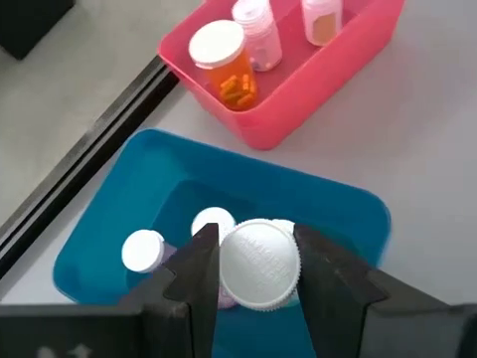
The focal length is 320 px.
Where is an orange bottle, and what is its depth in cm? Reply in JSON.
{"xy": [219, 55], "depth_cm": 24.5}
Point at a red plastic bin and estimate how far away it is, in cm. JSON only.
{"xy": [316, 69], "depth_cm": 22.9}
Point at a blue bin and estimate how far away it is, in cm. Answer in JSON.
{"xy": [175, 177], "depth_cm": 28.4}
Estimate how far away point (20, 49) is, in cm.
205.0
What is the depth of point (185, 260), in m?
0.078
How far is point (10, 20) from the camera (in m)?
1.943
